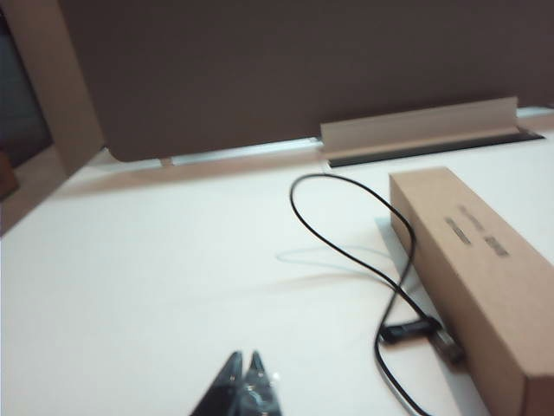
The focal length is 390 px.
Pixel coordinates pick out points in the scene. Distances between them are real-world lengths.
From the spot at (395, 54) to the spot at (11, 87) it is 3472 mm.
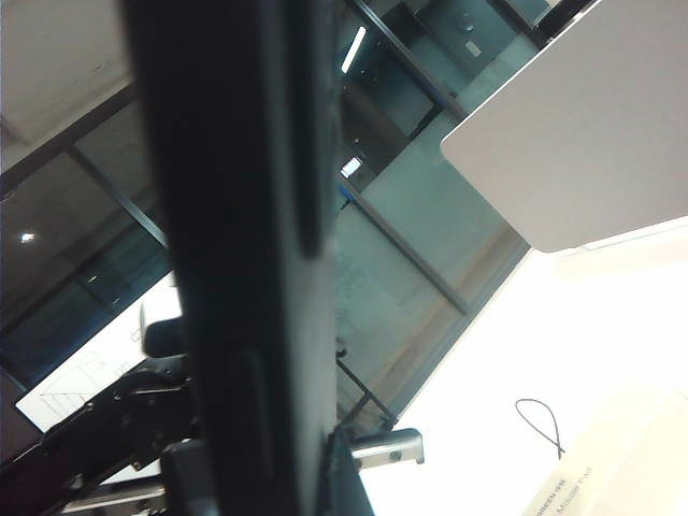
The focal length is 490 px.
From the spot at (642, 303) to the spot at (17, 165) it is 2858 mm.
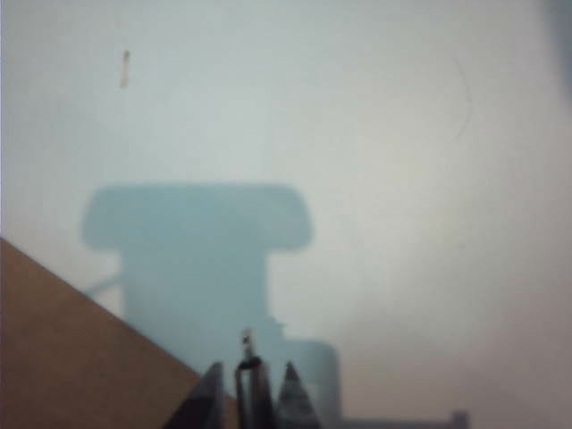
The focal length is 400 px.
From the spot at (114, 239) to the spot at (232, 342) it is 60 mm.
